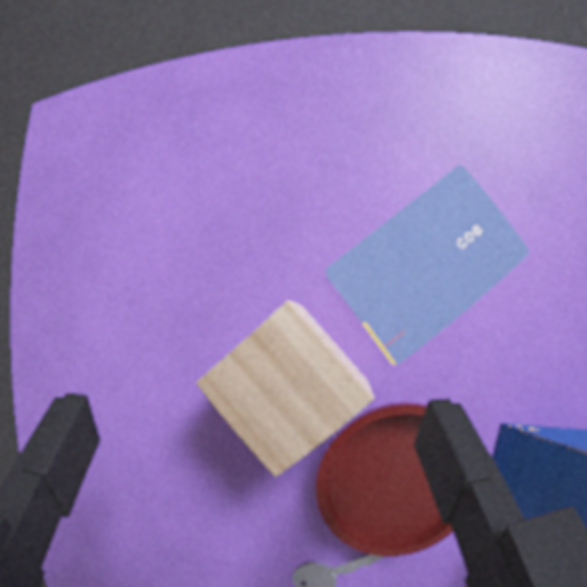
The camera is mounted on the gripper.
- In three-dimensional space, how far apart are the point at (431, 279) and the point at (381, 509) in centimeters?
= 10.8
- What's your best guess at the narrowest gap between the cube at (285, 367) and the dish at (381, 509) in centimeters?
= 0.8
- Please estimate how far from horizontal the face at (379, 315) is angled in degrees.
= 0
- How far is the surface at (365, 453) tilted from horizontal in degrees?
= 0
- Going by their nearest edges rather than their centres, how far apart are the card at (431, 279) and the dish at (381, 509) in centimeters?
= 1.7
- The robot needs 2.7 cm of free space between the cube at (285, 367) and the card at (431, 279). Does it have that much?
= No.
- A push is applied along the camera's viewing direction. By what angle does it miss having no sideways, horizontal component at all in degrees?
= 8
